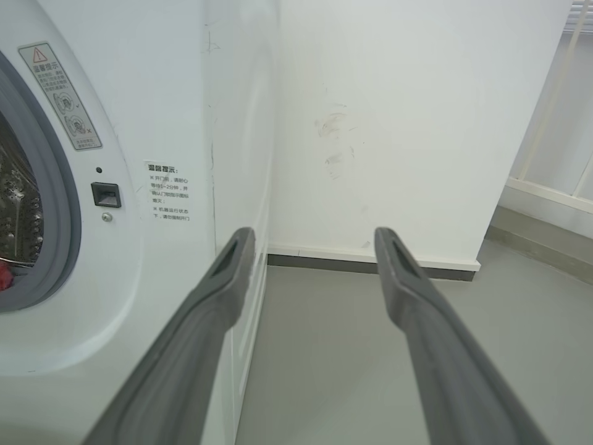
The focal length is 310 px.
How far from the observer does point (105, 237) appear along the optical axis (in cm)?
30.2

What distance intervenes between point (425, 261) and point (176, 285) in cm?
86.2

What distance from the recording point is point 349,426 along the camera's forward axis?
0.578 m

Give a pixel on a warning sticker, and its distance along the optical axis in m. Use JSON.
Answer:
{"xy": [61, 95], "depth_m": 0.242}

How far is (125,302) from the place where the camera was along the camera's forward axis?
322 millimetres

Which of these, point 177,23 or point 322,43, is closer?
point 177,23

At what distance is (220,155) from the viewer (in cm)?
26.6

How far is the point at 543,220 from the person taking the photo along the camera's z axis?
52.05 inches

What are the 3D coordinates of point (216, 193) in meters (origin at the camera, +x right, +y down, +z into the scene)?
(-0.068, -0.025, 0.262)

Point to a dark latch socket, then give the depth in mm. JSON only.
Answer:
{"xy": [105, 194], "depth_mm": 279}

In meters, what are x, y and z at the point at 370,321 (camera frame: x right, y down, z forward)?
(0.203, 0.271, 0.829)

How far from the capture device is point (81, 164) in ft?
0.879

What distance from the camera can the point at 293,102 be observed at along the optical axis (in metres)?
0.814

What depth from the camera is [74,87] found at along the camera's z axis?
0.238m

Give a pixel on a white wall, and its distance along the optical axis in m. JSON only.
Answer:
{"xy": [379, 123], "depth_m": 0.819}

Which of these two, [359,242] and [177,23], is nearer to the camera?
[177,23]

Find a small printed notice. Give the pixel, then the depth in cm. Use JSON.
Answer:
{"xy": [168, 191], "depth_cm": 25.3}

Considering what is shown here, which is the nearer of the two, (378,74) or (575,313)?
(378,74)

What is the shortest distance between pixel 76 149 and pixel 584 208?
5.342 ft

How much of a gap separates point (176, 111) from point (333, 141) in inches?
26.44

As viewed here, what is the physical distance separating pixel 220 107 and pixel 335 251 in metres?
0.798
